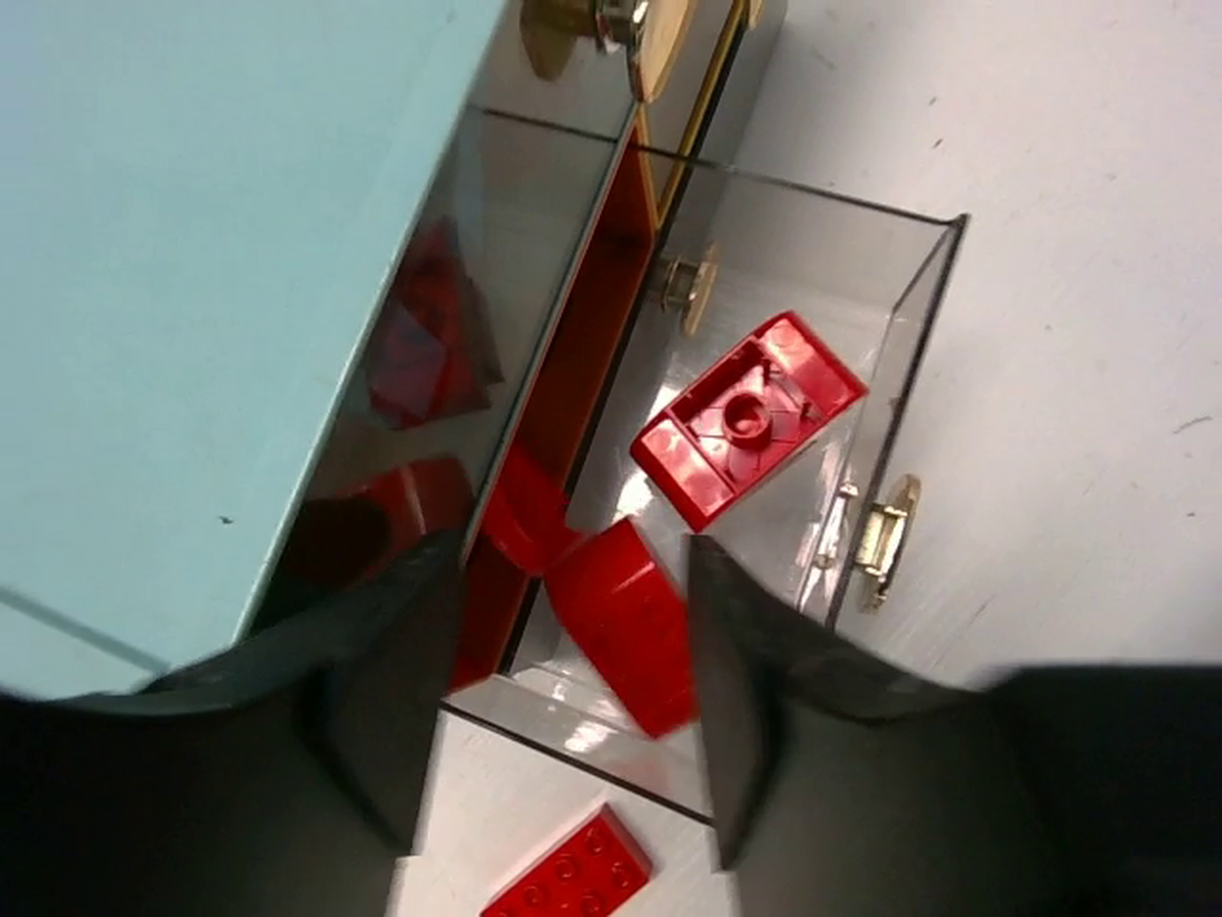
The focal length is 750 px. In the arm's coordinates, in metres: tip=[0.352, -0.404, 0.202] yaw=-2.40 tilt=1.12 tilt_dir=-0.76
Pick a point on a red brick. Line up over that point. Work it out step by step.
Red brick: at (569, 875)
Going straight down, the gripper lands at: (615, 581)
Error right in the picture ≈ -0.029 m
Error up in the picture ≈ -0.108 m
Picture right, in the arm's axes = (cos(yaw), sin(yaw)) = (cos(-2.40), sin(-2.40)) = (-0.737, -0.675)
Picture up, in the arm's axes = (-sin(yaw), cos(yaw)) = (0.675, -0.737)
Move = error right × picture right + error up × picture up = -0.029 × (-0.737, -0.675) + (-0.108) × (0.675, -0.737) = (-0.052, 0.099) m
New position = tip + move = (0.352, -0.404) + (-0.052, 0.099) = (0.300, -0.305) m
Length of the move = √((-0.052)² + 0.099²) = 0.112 m
Lined up before moving (within 0.02 m)? 0.112 ≥ 0.02, so no
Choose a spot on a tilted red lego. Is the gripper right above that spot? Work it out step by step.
Tilted red lego: at (627, 621)
Going straight down, the gripper lands at: (615, 581)
Error right in the picture ≈ 0.003 m
Error up in the picture ≈ -0.011 m
Picture right, in the arm's axes = (cos(yaw), sin(yaw)) = (cos(-2.40), sin(-2.40)) = (-0.737, -0.675)
Picture up, in the arm's axes = (-sin(yaw), cos(yaw)) = (0.675, -0.737)
Move = error right × picture right + error up × picture up = 0.003 × (-0.737, -0.675) + (-0.011) × (0.675, -0.737) = (-0.010, 0.006) m
New position = tip + move = (0.352, -0.404) + (-0.010, 0.006) = (0.342, -0.398) m
Length of the move = √((-0.010)² + 0.006²) = 0.012 m
Lined up (within 0.02 m)? 0.012 < 0.02, so yes
